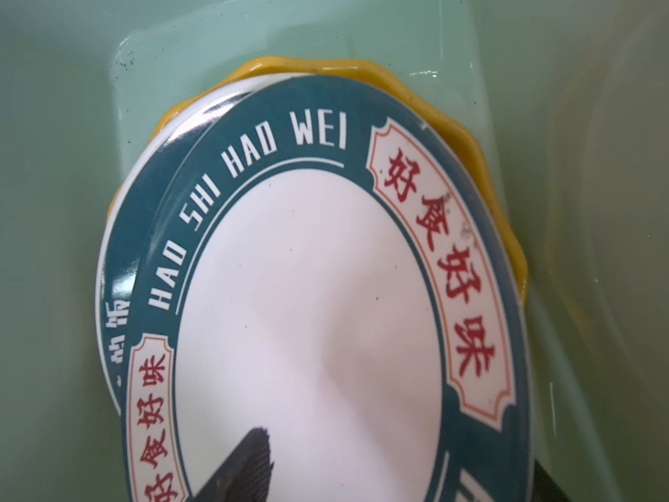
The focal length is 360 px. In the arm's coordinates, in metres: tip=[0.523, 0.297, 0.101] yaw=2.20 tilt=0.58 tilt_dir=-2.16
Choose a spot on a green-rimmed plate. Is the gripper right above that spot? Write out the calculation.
Green-rimmed plate: pixel (312, 323)
Going straight down, the gripper lands at: (376, 438)
Offset right in the picture ≈ -0.026 m
Offset up in the picture ≈ 0.026 m
Picture right, in the arm's axes = (cos(yaw), sin(yaw)) = (cos(2.20), sin(2.20)) = (-0.589, 0.808)
Picture up, in the arm's axes = (-sin(yaw), cos(yaw)) = (-0.808, -0.589)
Move = offset right * picture right + offset up * picture up = -0.026 * (-0.589, 0.808) + 0.026 * (-0.808, -0.589) = (-0.006, -0.036) m
Goal = tip + move = (0.523, 0.297) + (-0.006, -0.036) = (0.517, 0.261) m
Distance to move = sqrt((-0.006)^2 + (-0.036)^2) = 0.036 m
Lined up (within 0.02 m)? 0.036 >= 0.02, so no
